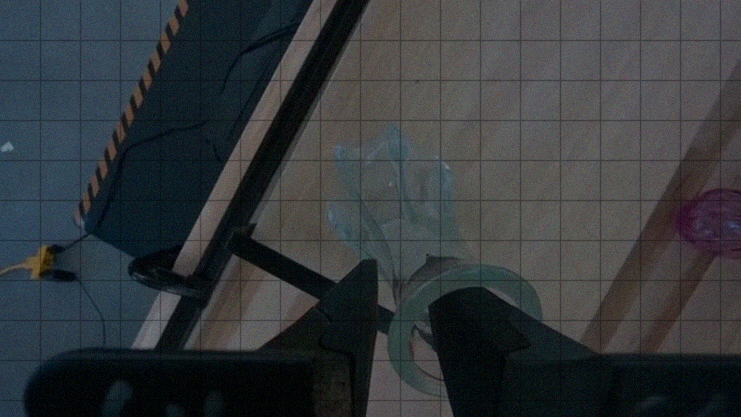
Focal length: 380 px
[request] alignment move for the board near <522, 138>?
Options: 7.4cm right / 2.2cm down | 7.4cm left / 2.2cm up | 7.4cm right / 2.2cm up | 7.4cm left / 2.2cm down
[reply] 7.4cm right / 2.2cm up
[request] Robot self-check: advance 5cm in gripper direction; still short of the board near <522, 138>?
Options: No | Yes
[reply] Yes
